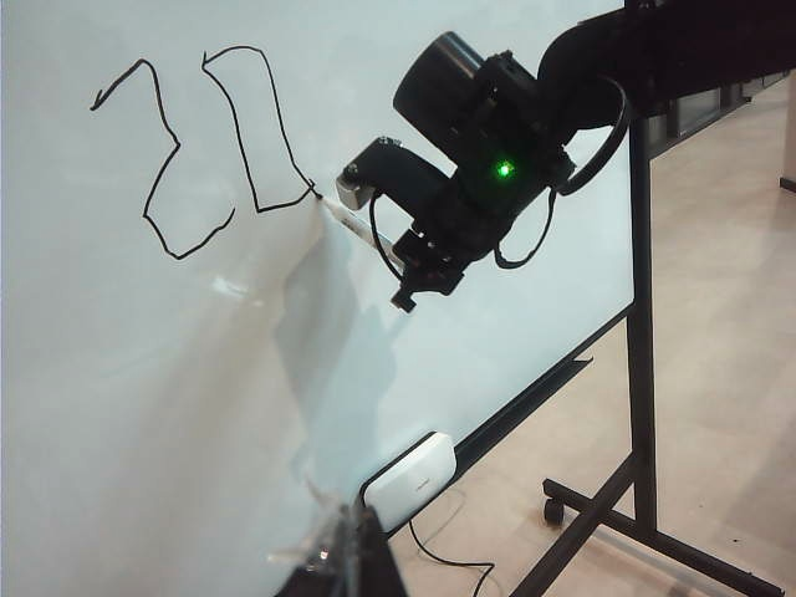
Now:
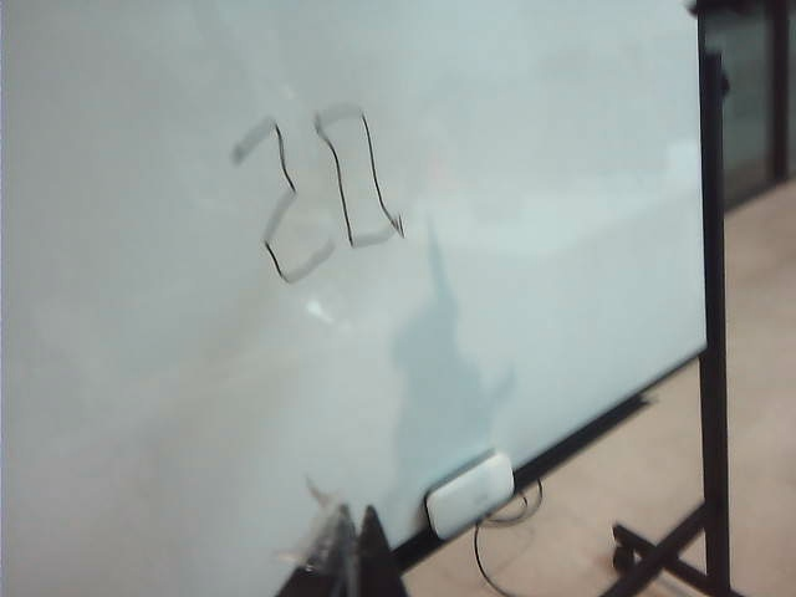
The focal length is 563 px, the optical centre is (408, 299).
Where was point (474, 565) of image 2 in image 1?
[408, 534]
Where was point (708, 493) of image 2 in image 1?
[637, 442]
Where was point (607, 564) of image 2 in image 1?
[539, 518]
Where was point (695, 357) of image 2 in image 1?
[623, 314]
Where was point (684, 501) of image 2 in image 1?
[608, 450]
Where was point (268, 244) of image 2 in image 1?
[147, 214]
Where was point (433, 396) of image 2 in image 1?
[365, 378]
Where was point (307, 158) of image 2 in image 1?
[194, 103]
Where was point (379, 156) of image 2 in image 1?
[286, 101]
